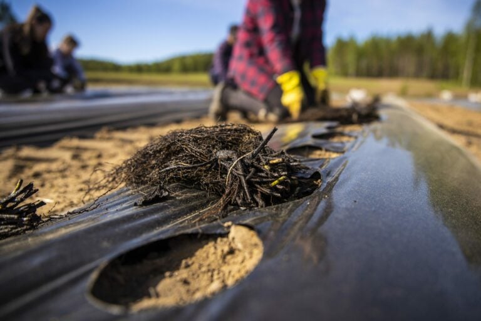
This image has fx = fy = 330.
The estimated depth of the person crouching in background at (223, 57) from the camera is 2949 mm.
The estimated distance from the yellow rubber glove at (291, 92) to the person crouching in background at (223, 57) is 1475 mm.
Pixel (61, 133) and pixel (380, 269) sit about 1564 mm from each other.
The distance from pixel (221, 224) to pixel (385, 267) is 333 mm.
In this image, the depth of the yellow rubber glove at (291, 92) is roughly 1653 mm.
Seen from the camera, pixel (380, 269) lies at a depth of 625 mm.
